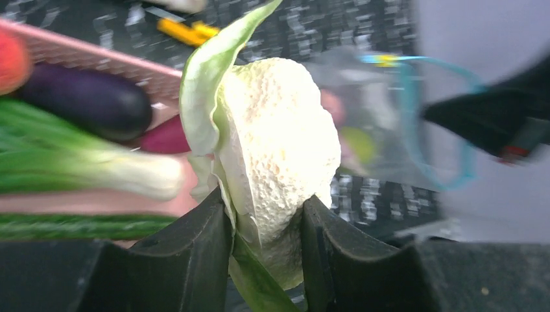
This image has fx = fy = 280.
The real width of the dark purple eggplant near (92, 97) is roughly 61 mm.
